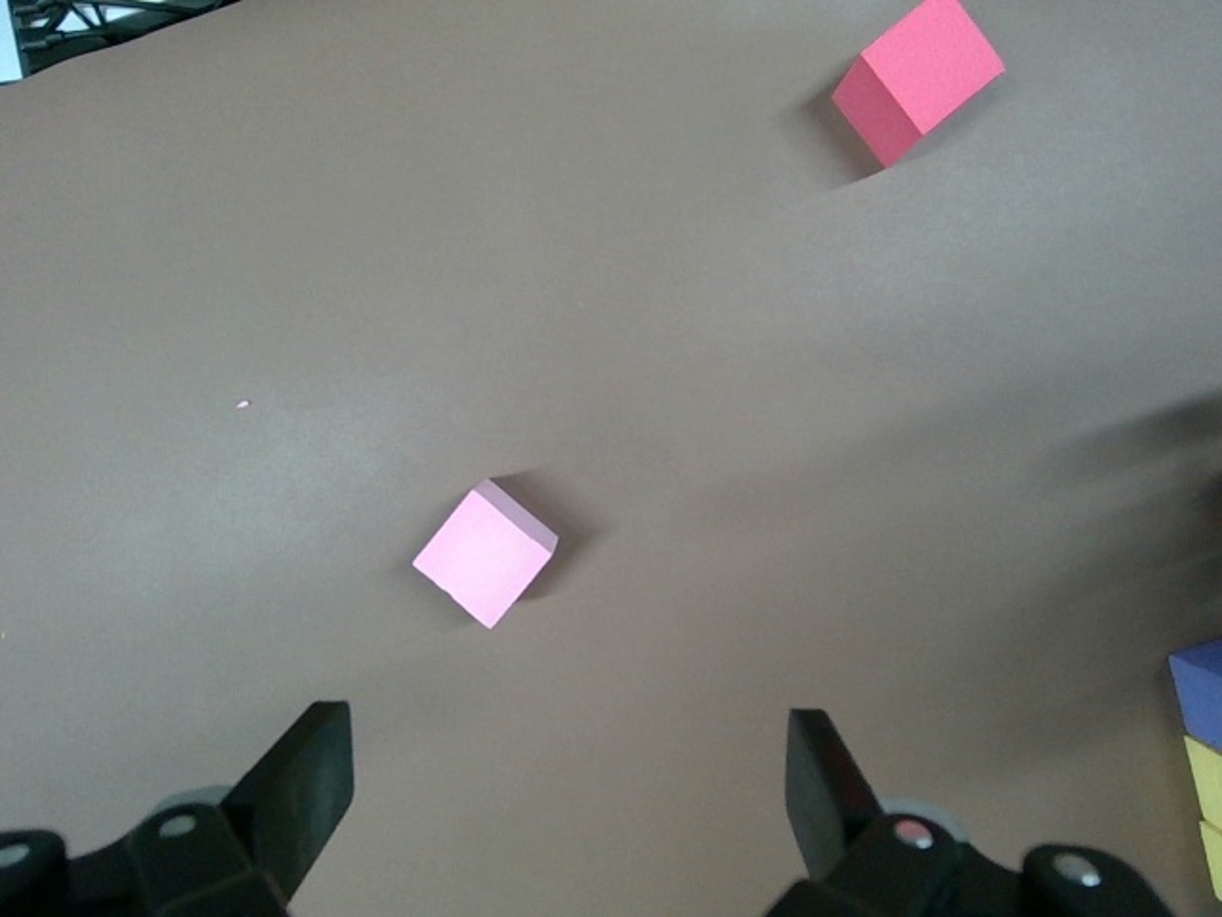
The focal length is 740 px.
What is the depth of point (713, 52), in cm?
47.6
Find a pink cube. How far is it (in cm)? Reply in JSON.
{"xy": [909, 81], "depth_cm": 42.1}
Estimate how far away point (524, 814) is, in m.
0.520
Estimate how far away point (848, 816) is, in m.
0.114
